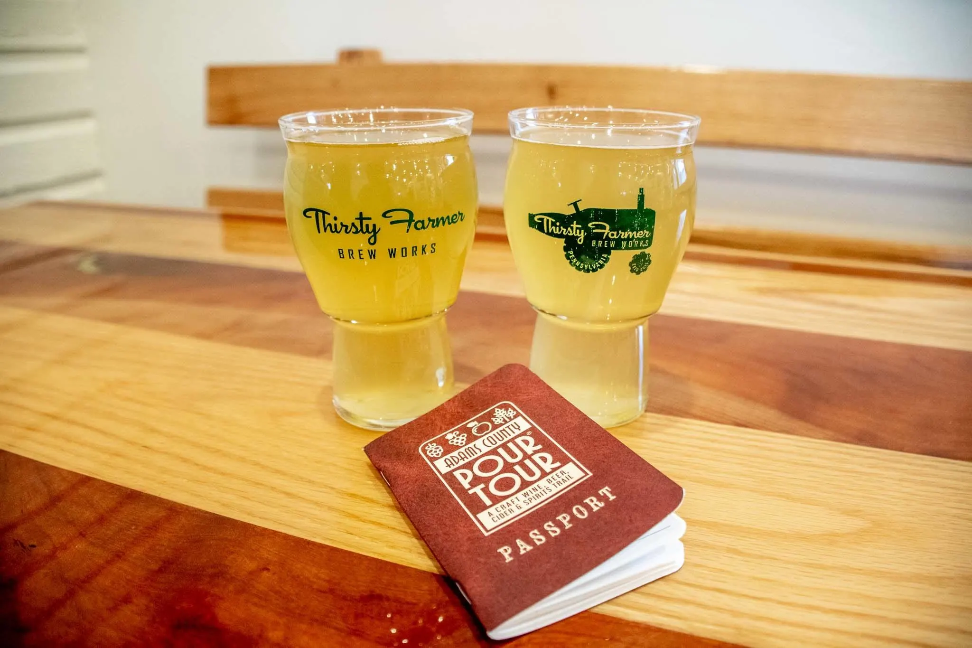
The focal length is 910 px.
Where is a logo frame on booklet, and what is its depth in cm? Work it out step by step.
Position in the image: (501, 466)
Endpoints: (418, 451), (589, 476)
Span in the image = √((589 - 418)² + (476 - 451)²) = 173 px
Actual span ≈ 6.9 cm
Distance from the camera = focal length · actual span / span in the image = 910 · 6.9 / 173 = 36.3 cm
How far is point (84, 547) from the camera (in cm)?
34.4
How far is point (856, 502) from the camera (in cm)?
36.7
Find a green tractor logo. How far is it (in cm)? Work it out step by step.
Position in the image: (600, 233)
Endpoints: (530, 226), (653, 235)
Span in the image = √((653 - 530)² + (235 - 226)²) = 123 px
Actual span ≈ 5.2 cm
Distance from the camera = focal length · actual span / span in the image = 910 · 5.2 / 123 = 38.5 cm
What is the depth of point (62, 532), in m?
0.35
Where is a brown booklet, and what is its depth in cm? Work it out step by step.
Position in the image: (531, 502)
Endpoints: (391, 431), (671, 571)
Span in the image = √((671 - 391)² + (571 - 431)²) = 313 px
Actual span ≈ 11.8 cm
Distance from the camera = focal length · actual span / span in the image = 910 · 11.8 / 313 = 34.3 cm
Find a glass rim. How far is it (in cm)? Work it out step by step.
Position in the image: (380, 123)
Endpoints: (277, 121), (471, 116)
Span in the image = √((471 - 277)² + (121 - 116)²) = 194 px
Actual span ≈ 8.5 cm
Distance from the camera = focal length · actual span / span in the image = 910 · 8.5 / 194 = 39.9 cm
